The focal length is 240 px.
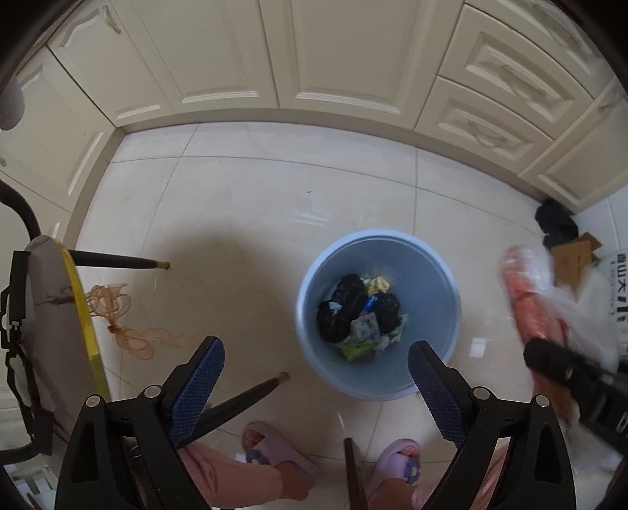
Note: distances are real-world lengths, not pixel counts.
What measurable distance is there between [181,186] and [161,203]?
0.078 m

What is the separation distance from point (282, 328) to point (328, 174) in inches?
15.27

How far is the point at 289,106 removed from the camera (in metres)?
0.513

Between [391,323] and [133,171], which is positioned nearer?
[391,323]

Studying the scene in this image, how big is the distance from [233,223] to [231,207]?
0.145 feet

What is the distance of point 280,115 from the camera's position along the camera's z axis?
564mm

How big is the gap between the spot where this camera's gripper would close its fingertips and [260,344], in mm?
435

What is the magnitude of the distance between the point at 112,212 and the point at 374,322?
2.799ft

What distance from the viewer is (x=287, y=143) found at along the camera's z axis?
2.001ft

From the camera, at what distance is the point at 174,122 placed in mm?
611

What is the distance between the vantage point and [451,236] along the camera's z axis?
21.83 inches

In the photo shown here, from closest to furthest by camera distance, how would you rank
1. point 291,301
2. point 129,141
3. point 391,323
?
point 391,323 → point 291,301 → point 129,141

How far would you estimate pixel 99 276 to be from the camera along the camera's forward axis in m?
0.567

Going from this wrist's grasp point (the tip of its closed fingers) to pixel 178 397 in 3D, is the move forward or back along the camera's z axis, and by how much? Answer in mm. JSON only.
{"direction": "back", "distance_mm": 64}

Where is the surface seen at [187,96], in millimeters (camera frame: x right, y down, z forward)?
(-344, -480, 480)

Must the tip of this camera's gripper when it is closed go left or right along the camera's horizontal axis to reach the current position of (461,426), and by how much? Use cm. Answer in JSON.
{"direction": "right", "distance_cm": 4.8}

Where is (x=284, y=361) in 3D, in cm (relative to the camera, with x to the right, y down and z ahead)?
(-6.5, 19.2, 52.2)

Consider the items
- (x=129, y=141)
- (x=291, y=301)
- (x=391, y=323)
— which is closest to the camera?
(x=391, y=323)

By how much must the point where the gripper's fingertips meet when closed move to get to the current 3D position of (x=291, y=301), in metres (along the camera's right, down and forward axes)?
(-0.048, 0.027, 0.413)

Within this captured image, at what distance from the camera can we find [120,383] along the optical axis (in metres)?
0.512

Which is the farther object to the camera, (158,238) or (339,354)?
(158,238)

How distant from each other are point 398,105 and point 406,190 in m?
0.222

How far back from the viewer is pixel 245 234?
1.878ft

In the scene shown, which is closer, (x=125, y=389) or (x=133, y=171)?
(x=125, y=389)

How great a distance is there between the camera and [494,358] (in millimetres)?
499

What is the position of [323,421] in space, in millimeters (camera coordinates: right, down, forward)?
(21, 336, 494)

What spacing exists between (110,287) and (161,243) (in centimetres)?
22.3
